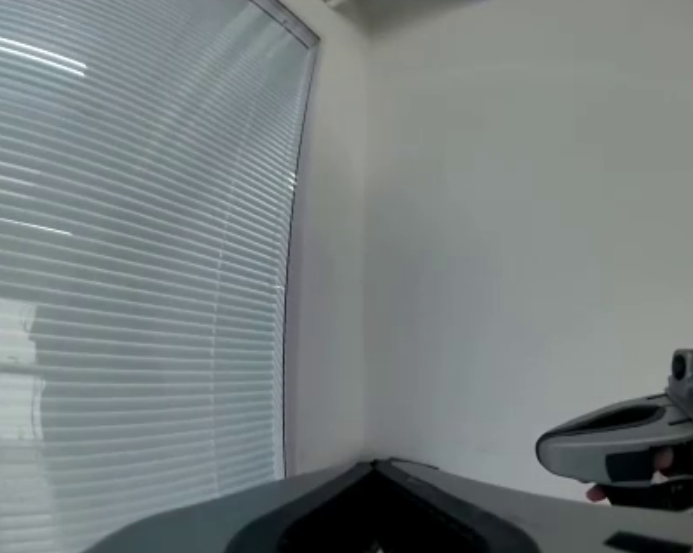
What is the distance between the camera and the point at (374, 471) (m)?
=> ~0.083 m
What is the distance between the spot at (360, 204) and the point at (374, 471), measured point to point (m)?
=> ~0.899 m
Please report the distance between the lens and the spot at (601, 302). In m, please.
=> ~0.429 m
How far off is the spot at (529, 449) from whoever took this picture (m)?
=> ~0.420 m
Check the photo: how much farther is the spot at (360, 204) than the spot at (421, 414) (m)?
=> ~0.314 m
